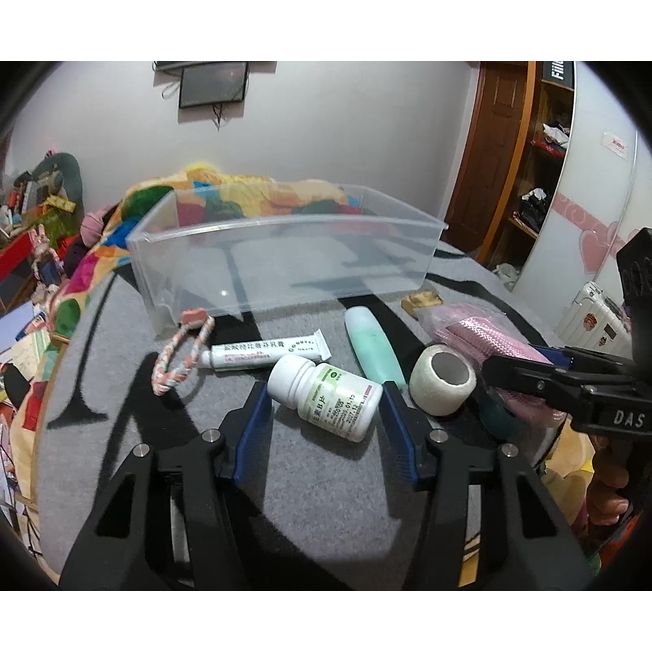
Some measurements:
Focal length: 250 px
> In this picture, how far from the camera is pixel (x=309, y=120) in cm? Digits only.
125.5
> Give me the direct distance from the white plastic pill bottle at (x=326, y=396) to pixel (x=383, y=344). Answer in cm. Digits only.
6.8
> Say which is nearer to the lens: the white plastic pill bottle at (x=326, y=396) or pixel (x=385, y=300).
white plastic pill bottle at (x=326, y=396)
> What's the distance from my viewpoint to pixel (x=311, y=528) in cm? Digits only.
8.2
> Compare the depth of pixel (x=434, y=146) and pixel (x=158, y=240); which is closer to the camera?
pixel (x=158, y=240)
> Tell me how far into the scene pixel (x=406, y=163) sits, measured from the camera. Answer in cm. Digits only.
172.2
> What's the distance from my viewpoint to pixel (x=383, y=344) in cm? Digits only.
15.8
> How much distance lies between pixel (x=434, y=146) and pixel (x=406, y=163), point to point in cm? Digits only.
36.4
